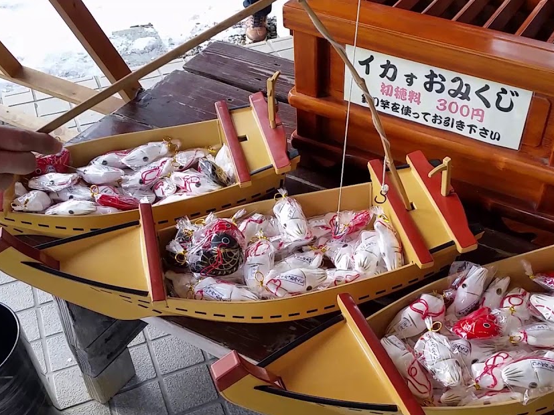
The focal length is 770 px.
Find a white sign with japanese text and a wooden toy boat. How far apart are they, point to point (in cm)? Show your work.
White sign with japanese text: pixel (440, 97), depth ≈ 113.9 cm
Wooden toy boat: pixel (137, 252), depth ≈ 108.1 cm
Gap across the image ≈ 49.3 cm
Depth gap = 113.9 − 108.1 = 5.8 cm
Straight-line distance = √(gap across the image² + depth gap²) = √(49.3² + 5.8²) = 49.6 cm
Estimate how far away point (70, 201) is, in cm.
115.7
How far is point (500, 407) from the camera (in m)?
0.927
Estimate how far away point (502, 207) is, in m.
1.213
